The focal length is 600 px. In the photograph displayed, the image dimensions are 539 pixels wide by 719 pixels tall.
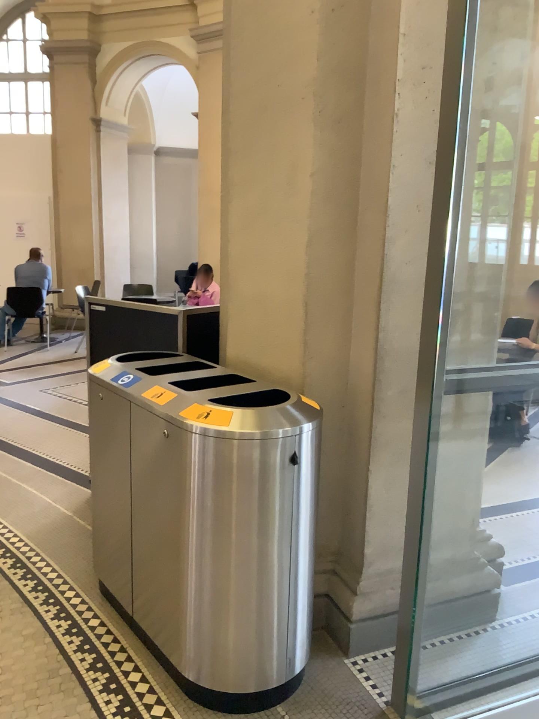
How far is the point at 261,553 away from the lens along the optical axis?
185 centimetres

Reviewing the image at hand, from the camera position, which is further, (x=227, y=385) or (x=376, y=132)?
(x=227, y=385)

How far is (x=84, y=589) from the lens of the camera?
8.61 ft

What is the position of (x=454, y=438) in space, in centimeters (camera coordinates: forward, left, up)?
(237, -73, -32)

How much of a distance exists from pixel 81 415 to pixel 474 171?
12.4 ft

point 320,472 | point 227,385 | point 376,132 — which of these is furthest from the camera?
point 320,472

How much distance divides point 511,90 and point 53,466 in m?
3.37

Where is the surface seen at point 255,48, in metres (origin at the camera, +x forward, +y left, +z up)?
(2.33, 0.06, 1.20)

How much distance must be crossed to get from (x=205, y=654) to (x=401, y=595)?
0.66m

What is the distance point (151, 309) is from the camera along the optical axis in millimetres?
3033

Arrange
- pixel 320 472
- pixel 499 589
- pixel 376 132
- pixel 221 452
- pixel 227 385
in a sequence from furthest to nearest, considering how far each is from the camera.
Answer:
pixel 499 589, pixel 320 472, pixel 227 385, pixel 376 132, pixel 221 452

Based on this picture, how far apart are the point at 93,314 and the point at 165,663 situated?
1849 millimetres

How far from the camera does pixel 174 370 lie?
2.41 metres

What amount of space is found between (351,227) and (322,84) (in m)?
0.50

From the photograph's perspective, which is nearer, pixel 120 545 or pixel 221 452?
pixel 221 452

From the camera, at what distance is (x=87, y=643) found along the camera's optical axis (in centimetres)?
229

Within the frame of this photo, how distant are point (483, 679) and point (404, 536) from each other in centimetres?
72

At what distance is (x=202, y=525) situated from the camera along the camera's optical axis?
1850 millimetres

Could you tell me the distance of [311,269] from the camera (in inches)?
87.7

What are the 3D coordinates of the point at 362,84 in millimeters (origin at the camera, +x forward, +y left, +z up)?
(2129, -324, 968)

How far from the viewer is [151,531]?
217 cm

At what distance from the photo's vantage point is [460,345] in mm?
2363
